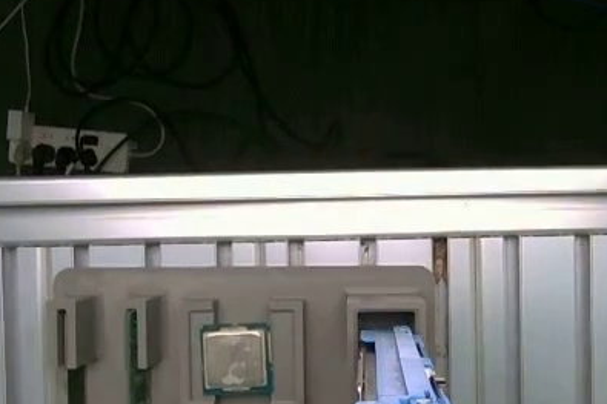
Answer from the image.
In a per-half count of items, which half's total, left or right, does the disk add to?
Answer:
right
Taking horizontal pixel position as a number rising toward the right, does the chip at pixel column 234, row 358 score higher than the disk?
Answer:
no
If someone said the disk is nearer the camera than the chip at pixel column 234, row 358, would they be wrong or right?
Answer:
right
